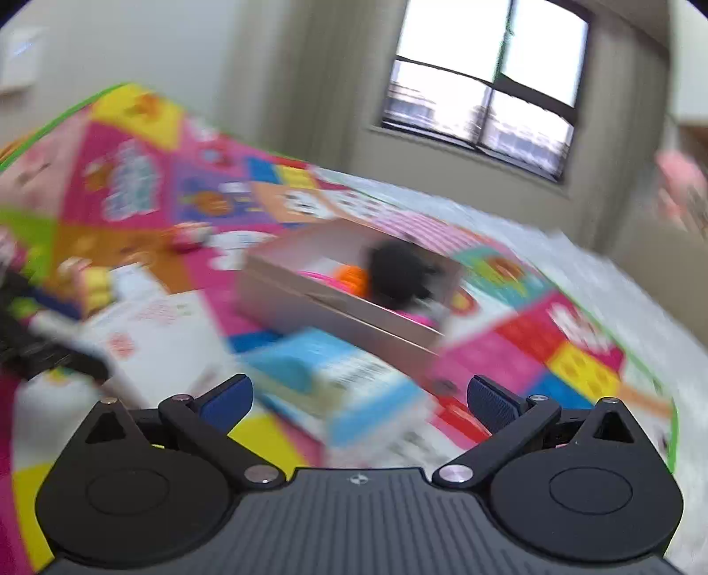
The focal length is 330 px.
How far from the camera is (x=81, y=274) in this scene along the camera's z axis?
8.89 inches

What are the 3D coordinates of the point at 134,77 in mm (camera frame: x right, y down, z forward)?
(-779, -778, 745)

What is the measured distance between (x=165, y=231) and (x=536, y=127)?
7.439 feet

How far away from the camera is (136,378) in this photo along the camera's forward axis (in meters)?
0.20

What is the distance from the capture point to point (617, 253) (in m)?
1.62

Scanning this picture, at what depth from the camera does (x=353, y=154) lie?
199.0cm

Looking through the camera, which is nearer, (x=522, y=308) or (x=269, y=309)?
(x=269, y=309)

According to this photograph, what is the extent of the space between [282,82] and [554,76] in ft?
6.05

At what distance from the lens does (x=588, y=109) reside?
1.55 metres

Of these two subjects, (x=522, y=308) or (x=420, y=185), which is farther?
(x=420, y=185)

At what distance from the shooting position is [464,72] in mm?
1720

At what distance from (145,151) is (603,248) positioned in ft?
7.98

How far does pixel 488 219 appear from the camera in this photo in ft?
3.72

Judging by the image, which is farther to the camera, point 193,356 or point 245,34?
point 245,34

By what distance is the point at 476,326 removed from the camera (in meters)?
0.40

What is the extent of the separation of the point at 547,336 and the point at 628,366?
15.3cm

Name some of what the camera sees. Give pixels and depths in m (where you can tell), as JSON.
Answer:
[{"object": "box", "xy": [336, 305], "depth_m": 0.259}, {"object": "blue package", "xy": [336, 389]}, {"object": "window", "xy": [486, 84]}, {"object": "white book", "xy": [163, 336], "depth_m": 0.254}]

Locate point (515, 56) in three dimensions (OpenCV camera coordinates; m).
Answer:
(1.065, -1.657, 1.582)
